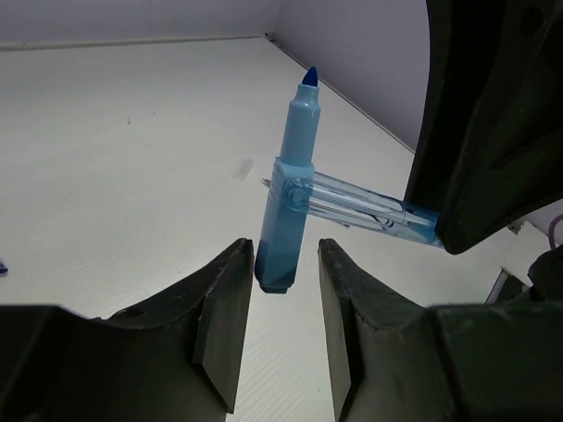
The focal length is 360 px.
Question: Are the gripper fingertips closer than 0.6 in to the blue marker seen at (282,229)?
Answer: no

